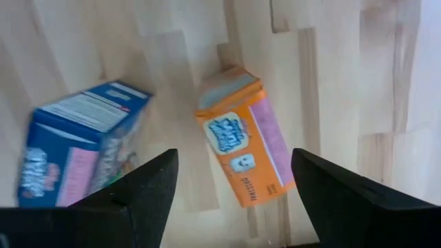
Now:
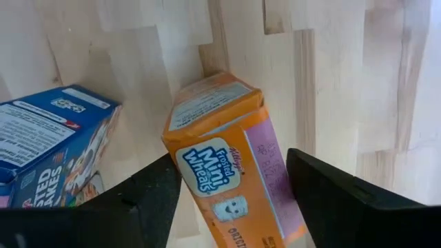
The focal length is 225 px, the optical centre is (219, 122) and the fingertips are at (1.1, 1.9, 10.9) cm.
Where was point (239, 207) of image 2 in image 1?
[248, 162]
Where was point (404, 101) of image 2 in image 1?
[399, 87]
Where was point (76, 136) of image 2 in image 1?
[129, 117]
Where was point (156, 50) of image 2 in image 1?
[182, 50]
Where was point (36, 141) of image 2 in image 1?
[107, 118]
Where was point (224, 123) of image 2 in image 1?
[235, 102]
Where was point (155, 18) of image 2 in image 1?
[181, 23]
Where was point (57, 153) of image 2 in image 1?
[120, 128]
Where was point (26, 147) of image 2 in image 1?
[102, 121]
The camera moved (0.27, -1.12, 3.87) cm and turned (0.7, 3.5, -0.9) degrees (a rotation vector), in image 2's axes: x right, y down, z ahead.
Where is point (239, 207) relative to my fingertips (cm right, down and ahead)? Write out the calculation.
Same point in image 1: (248, 162)
Lens distortion: small
Without the rotation = (248, 162) rotated by (-0.7, -3.5, 0.9) degrees = (234, 165)
Disparity in y = 165 - 207 = -42 px
Pixels from centre = 165 - 122 = 43 px
Depth = (focal length * move down - pixels from centre * move ahead) / disparity = (225 * (-1.12) - 43 * 3.87) / (-42) = (-252 - 166.41) / (-42) = -418.41 / (-42) = 10.0 cm
Right of the camera = (x - centre x) * depth / focal length = (239 - 219) * 10.0 / 225 = 0.9 cm
Down from the camera = (y - centre y) * depth / focal length = (207 - 122) * 10.0 / 225 = 3.8 cm
Offset = (right, down, depth) - fingertips = (0.9, 3.8, 10.0) - (1.1, 1.9, 10.9) = (-0.2, 1.9, -0.9) cm
If I closed now, would that point be between the fingertips? maybe
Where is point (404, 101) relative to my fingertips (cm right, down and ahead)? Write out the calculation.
Same point in image 1: (399, 87)
Lens distortion: small
Without the rotation = (399, 87) rotated by (-0.7, -3.5, 0.9) degrees = (378, 94)
Disparity in x = 378 - 404 = -26 px
Pixels from centre = 378 - 219 = 159 px
Depth = (focal length * move right - pixels from centre * move ahead) / disparity = (225 * 0.27 - 159 * 3.87) / (-26) = (60.75 - 615.33) / (-26) = -554.58 / (-26) = 21.3 cm
Right of the camera ≈ 17.8 cm
Down from the camera ≈ -2.0 cm
Offset = (right, down, depth) - fingertips = (17.8, -2.0, 21.3) - (1.1, 1.9, 10.9) = (16.7, -3.9, 10.4) cm
If I closed now, would that point be between the fingertips? no
